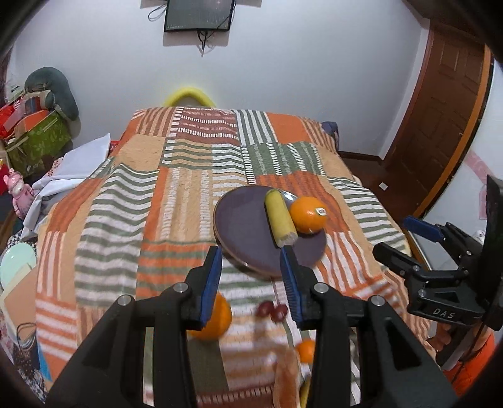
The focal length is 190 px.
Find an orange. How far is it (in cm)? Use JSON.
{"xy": [308, 211], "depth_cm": 30.3}
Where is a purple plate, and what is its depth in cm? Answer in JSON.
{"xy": [241, 228], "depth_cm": 30.5}
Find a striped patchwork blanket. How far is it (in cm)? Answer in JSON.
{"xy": [133, 228], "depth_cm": 26.3}
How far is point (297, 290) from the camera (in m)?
0.076
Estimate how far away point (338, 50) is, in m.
1.015
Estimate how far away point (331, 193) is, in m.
0.425
